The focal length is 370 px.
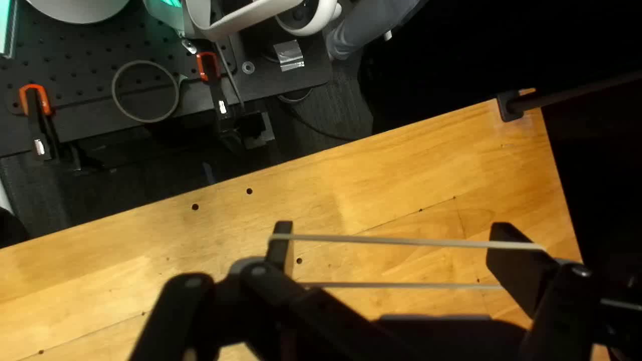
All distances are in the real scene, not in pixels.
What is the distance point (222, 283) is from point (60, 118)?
0.52 metres

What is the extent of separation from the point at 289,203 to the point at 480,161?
0.35 meters

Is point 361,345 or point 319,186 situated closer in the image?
point 361,345

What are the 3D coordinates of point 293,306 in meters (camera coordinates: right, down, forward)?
(-0.007, 0.031, 0.091)

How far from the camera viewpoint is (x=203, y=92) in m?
0.55

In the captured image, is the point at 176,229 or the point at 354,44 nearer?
the point at 176,229

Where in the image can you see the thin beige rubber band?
(411, 242)

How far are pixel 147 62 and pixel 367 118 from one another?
1.03 meters

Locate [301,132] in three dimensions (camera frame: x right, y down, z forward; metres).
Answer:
(-0.085, -0.190, 1.389)

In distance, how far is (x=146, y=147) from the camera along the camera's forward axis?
48.02 inches

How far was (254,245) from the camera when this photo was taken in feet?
1.82

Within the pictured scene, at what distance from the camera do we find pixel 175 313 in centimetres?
9.4

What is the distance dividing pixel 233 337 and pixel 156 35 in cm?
54.4

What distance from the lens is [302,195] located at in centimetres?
57.3

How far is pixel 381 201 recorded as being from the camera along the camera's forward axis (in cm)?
60.5

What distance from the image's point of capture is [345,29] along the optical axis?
1.17 metres

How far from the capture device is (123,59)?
52.4 cm

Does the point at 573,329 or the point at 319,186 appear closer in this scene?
the point at 573,329
